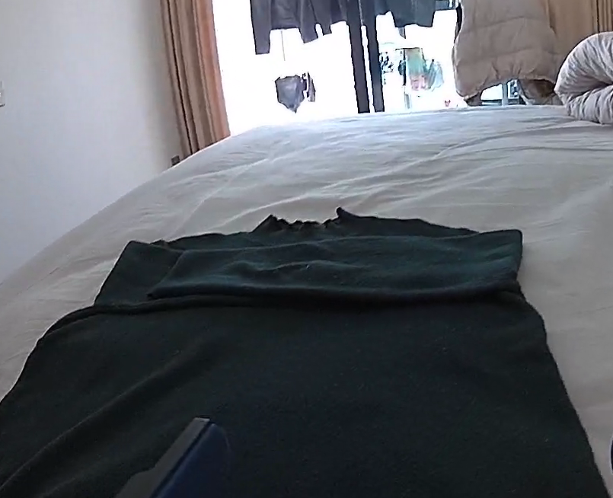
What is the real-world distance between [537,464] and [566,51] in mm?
2381

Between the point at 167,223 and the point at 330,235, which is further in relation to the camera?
the point at 167,223

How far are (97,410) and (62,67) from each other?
5.977ft

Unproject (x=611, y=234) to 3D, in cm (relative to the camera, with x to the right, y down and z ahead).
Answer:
(34.3, -2.2, 45.0)

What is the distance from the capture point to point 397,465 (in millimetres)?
224

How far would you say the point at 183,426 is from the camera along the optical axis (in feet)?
0.916

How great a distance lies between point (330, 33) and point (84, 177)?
7.955ft

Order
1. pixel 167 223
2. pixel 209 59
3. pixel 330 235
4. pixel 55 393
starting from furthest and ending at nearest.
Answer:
1. pixel 209 59
2. pixel 167 223
3. pixel 330 235
4. pixel 55 393

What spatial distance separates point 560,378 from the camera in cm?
25.6

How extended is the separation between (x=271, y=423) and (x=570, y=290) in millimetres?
277

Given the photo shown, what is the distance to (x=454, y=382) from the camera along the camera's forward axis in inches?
10.86

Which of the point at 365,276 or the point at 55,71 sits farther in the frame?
the point at 55,71

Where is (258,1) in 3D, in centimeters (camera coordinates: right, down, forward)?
(-49.6, -201.8, 347.8)

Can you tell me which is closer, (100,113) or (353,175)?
(353,175)

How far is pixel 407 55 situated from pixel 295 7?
1.004 meters

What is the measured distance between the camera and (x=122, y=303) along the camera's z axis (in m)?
0.460

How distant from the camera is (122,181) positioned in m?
2.059

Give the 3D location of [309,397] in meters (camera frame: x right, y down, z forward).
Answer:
(0.000, 0.094, 0.289)

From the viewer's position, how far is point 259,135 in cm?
146.8

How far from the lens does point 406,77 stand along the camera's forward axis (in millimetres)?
3453

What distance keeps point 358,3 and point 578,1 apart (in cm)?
118.6

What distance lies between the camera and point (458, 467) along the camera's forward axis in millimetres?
213

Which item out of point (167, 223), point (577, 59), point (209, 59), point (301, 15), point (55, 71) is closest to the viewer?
point (167, 223)
